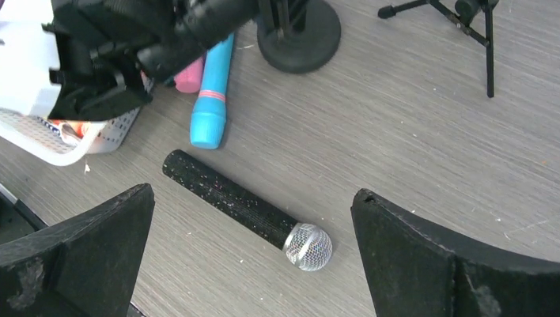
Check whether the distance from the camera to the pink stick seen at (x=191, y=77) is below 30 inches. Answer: Yes.
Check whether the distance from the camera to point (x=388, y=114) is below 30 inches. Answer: Yes.
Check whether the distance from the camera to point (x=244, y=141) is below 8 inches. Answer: No.
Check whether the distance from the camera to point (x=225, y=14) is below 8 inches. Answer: No.
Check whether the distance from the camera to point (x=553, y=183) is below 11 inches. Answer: No.
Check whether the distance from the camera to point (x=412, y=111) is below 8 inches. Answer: No.
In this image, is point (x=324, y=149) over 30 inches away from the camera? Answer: No.
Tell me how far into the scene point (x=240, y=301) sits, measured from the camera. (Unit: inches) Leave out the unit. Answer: 16.1
